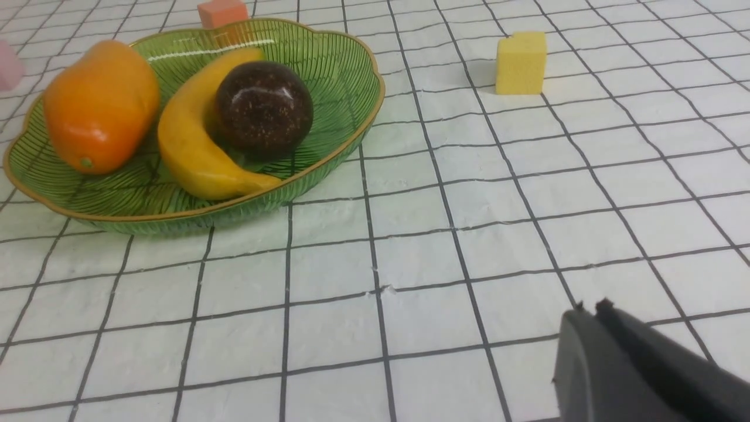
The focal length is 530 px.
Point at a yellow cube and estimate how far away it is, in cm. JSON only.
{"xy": [521, 61], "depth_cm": 39.0}
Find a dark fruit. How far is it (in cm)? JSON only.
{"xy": [263, 106], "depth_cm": 33.2}
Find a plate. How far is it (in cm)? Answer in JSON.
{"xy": [352, 111], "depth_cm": 39.2}
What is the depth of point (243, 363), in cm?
25.3
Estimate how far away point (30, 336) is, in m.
0.276
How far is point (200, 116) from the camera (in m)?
0.353
